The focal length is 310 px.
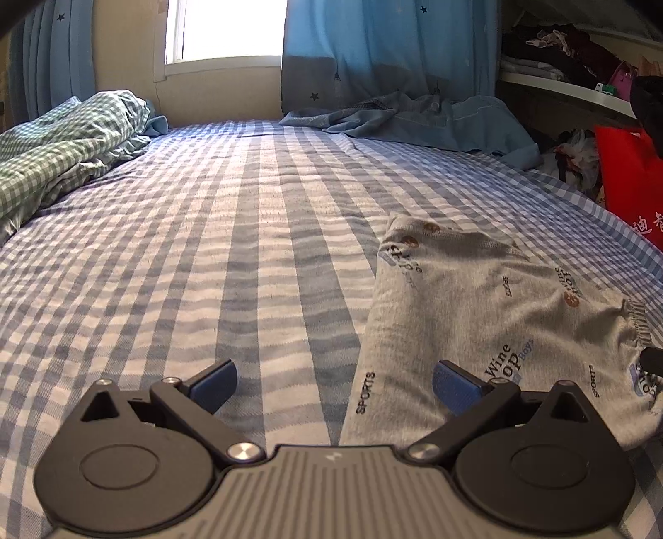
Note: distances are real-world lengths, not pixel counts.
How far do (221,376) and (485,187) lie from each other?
0.61 meters

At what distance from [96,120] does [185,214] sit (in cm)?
48.8

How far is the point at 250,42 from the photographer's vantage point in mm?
935

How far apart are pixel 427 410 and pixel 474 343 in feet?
0.19

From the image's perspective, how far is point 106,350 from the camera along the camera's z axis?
16.2 cm

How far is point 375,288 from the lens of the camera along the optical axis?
0.22 meters

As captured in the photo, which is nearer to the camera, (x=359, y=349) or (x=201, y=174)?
(x=359, y=349)

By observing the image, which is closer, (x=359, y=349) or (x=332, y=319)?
(x=359, y=349)

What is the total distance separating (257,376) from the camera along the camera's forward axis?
16.9 centimetres

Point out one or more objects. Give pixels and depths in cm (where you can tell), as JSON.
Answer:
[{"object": "green checked blanket", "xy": [57, 145]}, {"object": "blue checked bed sheet", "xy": [206, 257], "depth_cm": 26.5}]

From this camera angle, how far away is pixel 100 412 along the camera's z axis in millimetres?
67

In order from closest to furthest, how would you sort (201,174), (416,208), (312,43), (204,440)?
1. (204,440)
2. (416,208)
3. (201,174)
4. (312,43)

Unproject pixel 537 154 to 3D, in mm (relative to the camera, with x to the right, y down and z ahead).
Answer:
(648, -426, 763)

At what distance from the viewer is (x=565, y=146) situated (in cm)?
78.4

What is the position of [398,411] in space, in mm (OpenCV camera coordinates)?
(33, 65, 150)

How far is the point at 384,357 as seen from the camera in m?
0.17

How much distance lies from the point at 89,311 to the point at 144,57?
1.23m

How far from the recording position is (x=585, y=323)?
0.18m
